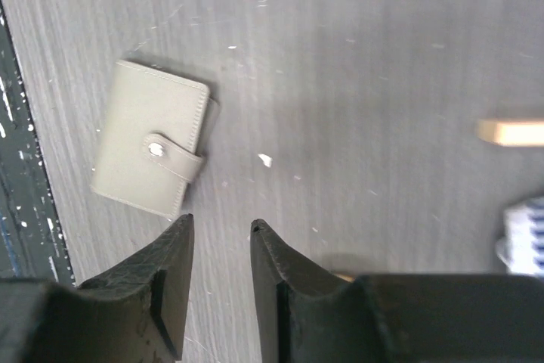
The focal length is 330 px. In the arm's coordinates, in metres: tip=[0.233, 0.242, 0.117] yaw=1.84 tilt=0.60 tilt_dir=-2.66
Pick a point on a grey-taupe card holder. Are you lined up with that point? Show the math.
Grey-taupe card holder: pixel (147, 162)
Where the gripper would land, going straight down: (243, 169)
Error right in the picture ~ -0.069 m
Error up in the picture ~ 0.008 m
Picture right, in the arm's axes = (cos(yaw), sin(yaw)) = (cos(1.84), sin(1.84)) = (-0.266, 0.964)
Picture up, in the arm's axes = (-sin(yaw), cos(yaw)) = (-0.964, -0.266)
Move = error right * picture right + error up * picture up = -0.069 * (-0.266, 0.964) + 0.008 * (-0.964, -0.266) = (0.011, -0.069) m
Target = tip + move = (0.233, 0.242) + (0.011, -0.069) = (0.244, 0.173) m
Distance to move = sqrt(0.011**2 + (-0.069)**2) = 0.070 m
Lined up (within 0.02 m)? 0.070 >= 0.02, so no
